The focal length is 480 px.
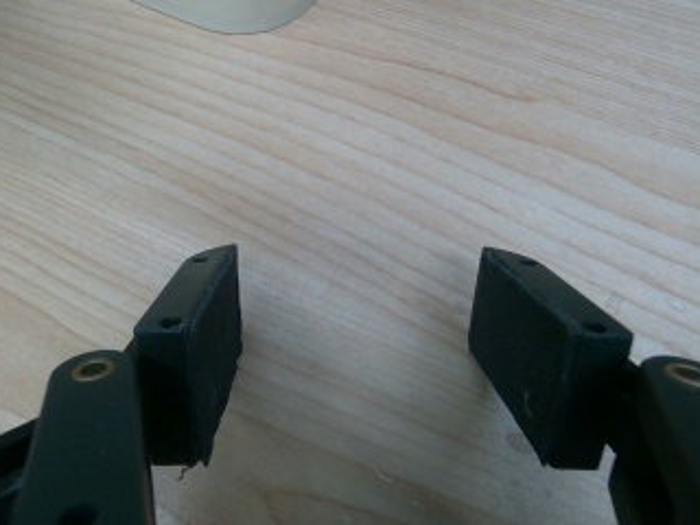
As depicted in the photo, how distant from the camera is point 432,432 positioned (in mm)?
102

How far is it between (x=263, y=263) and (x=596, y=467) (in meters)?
0.08

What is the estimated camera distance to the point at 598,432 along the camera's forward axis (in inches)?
2.82

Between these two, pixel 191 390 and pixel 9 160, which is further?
pixel 9 160

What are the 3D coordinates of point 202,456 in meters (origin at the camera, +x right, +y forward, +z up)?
(-0.022, 0.069, -0.029)

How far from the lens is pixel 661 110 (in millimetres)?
149

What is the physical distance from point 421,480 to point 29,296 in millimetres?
100

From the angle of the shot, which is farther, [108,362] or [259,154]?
[259,154]

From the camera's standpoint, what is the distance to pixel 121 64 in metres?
0.15

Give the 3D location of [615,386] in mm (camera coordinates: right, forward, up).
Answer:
(37, 69, -17)

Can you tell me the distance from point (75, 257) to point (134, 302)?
2.2cm

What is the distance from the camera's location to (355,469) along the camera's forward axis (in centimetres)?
9.7

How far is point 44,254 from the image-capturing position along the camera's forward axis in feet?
0.38

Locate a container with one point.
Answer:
(224, 12)

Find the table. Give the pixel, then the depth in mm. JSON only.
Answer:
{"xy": [394, 132], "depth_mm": 139}

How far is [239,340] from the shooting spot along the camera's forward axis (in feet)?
0.35

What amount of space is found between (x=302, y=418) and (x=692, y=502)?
0.222ft

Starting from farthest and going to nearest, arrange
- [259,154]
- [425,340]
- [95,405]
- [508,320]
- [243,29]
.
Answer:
[243,29], [259,154], [425,340], [508,320], [95,405]

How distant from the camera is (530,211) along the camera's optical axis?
13.0 cm
